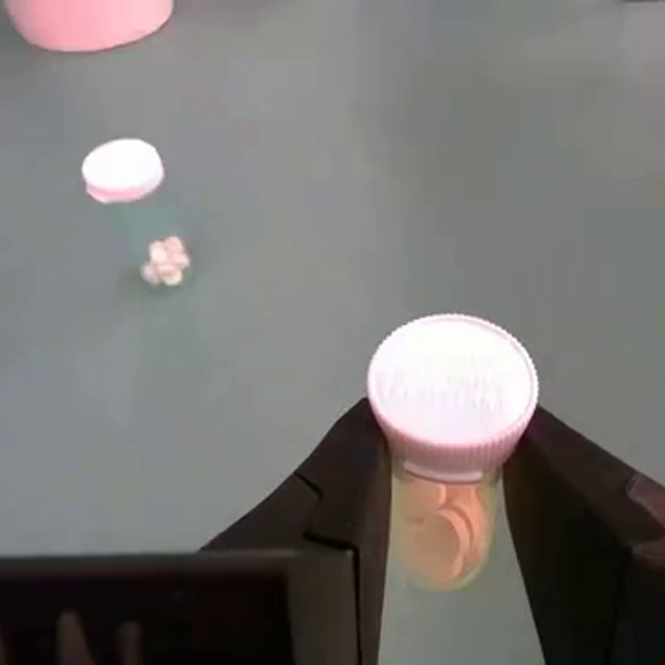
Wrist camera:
Q1. Looking at the picture, what's the actual width of the white cap seen at (453, 377) in millimeters? Roughly is fine. Leave out the unit.
A1. 26

Q2. Which is the more distant of the bottle seen at (120, 167) and the white cap seen at (453, 377)?
A2. bottle

